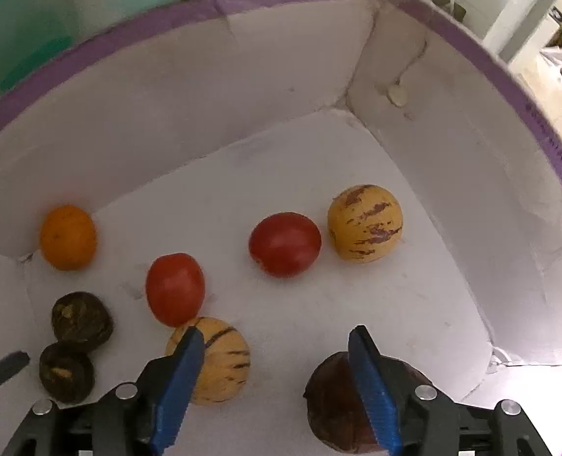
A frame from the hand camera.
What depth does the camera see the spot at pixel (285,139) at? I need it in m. 0.207
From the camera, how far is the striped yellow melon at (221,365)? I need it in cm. 12.1
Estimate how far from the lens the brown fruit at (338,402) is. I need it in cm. 11.9
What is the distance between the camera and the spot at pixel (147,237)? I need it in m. 0.178
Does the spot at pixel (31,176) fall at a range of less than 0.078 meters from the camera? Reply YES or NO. NO
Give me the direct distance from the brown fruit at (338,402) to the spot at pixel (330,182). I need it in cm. 13.6
